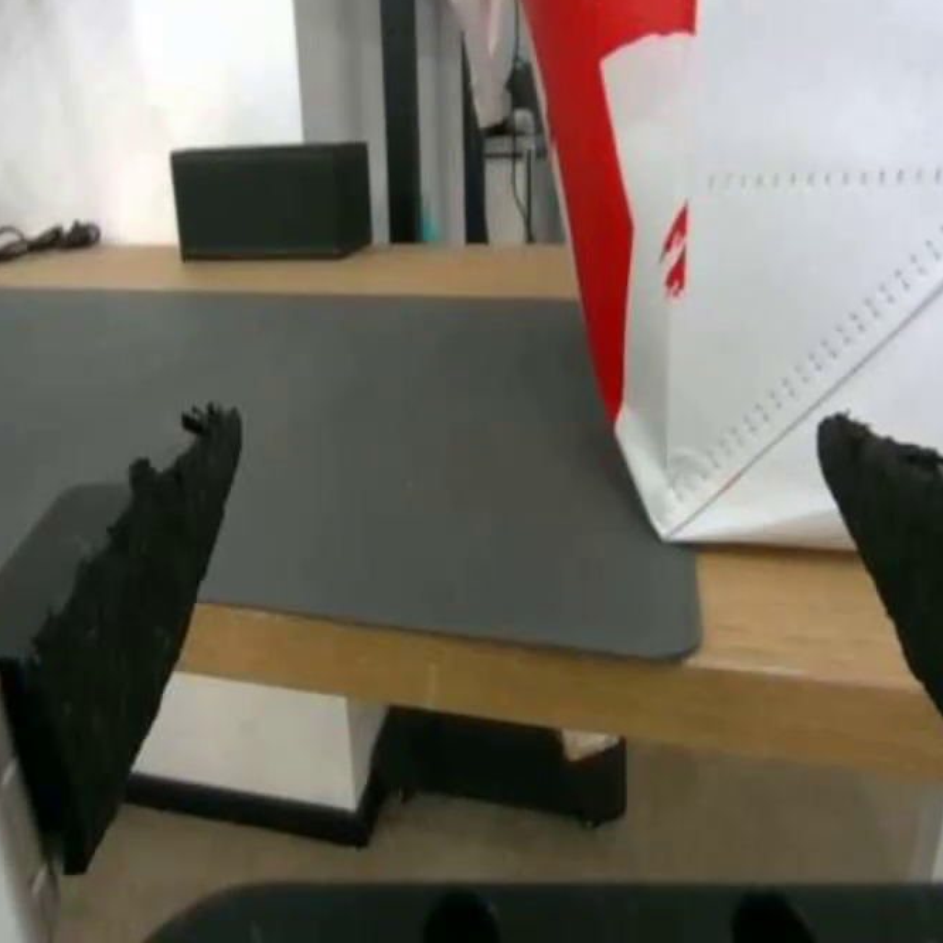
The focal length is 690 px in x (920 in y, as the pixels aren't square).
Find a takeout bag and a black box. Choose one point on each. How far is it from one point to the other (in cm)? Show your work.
Takeout bag: at (853, 145), depth ~ 21.0 cm
Black box: at (249, 201), depth ~ 78.3 cm
Offset in the image plane ~ 39.5 cm
Depth offset = 78.3 - 21.0 = 57.3 cm
Straight-line distance = sqrt(offset in the image plane**2 + depth offset**2) = sqrt(39.5**2 + 57.3**2) = 69.6 cm
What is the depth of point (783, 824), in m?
1.25
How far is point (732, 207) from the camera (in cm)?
22.3
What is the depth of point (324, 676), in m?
0.24
